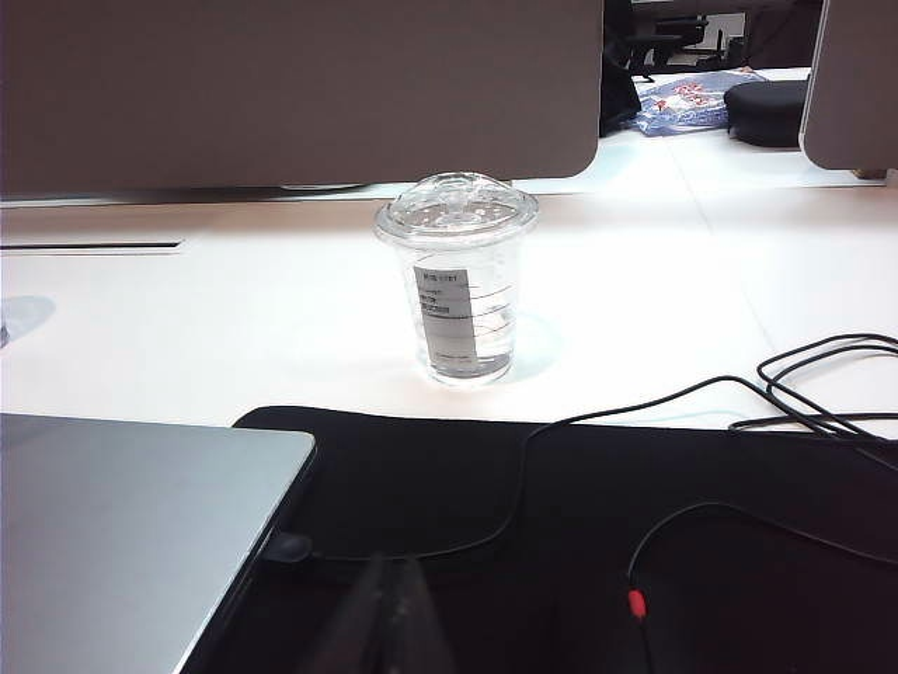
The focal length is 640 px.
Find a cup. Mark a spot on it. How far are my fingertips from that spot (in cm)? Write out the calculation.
Where the fingertips would meet: at (397, 583), depth ≈ 9.6 cm
Cup: at (456, 228), depth ≈ 34.0 cm
Forward = object depth − fingertip depth = 34.0 − 9.6 = 24.4 cm
Right of the fingertips ≈ 0.9 cm
Down from the fingertips ≈ -9.4 cm
Distance = √(forward² + right² + down²) = √(24.4² + 0.9² + (-9.4)²) = 26.2 cm
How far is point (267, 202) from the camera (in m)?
0.755
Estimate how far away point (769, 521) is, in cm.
28.0
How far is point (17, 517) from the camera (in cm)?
29.2
